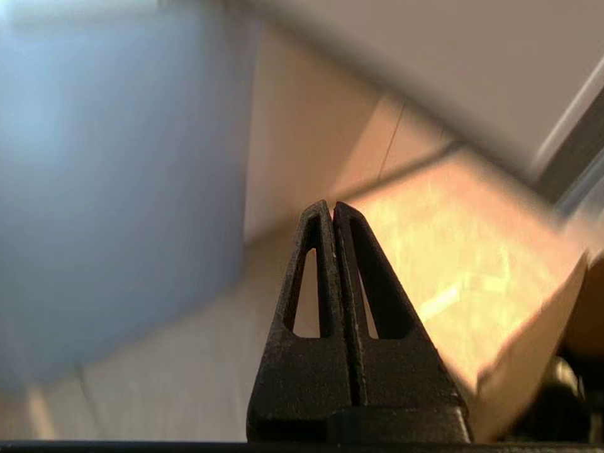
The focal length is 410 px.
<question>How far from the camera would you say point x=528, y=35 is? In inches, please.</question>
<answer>12.2 in</answer>
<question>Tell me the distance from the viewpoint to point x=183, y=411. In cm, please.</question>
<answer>95.7 cm</answer>
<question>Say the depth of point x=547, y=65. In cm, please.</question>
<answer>30.9 cm</answer>
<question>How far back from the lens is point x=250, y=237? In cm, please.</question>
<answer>123.3 cm</answer>
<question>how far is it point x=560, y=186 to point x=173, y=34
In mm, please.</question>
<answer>550 mm</answer>
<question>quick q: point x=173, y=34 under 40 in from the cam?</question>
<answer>Yes</answer>
